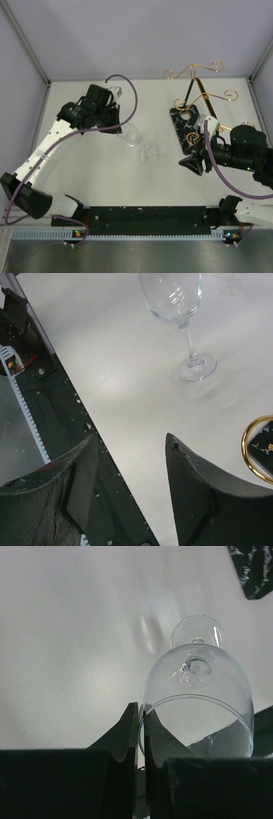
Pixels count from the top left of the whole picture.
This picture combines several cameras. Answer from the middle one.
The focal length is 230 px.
Along the approach direction, how far is the black rail near 62,407 past the fingertips (centimeters)?
24.8 cm

How far laterally do the gripper fingers have to travel to be aligned with the black rail near 62,407 (centimeters)?
16.2 cm left

